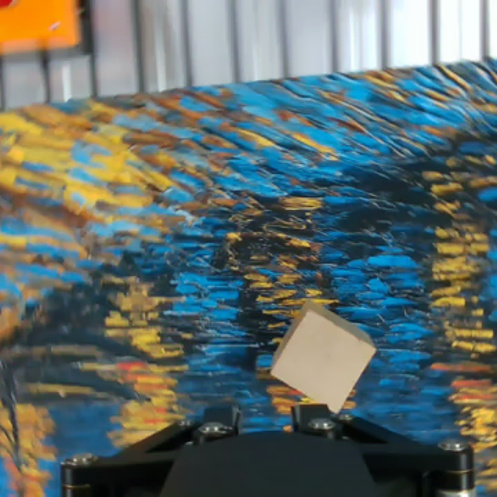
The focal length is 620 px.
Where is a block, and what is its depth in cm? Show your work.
Position in the image: (326, 351)
Edge pixels: (286, 334), (358, 377)
Span in the image = sqrt((358 - 286)^2 + (377 - 334)^2) = 84 px
Actual span: about 6.2 cm
Distance = focal length * actual span / span in the image = 620 * 6.2 / 84 = 45.8 cm
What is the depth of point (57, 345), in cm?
53.9
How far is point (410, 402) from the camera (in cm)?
51.4
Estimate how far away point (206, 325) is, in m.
0.526
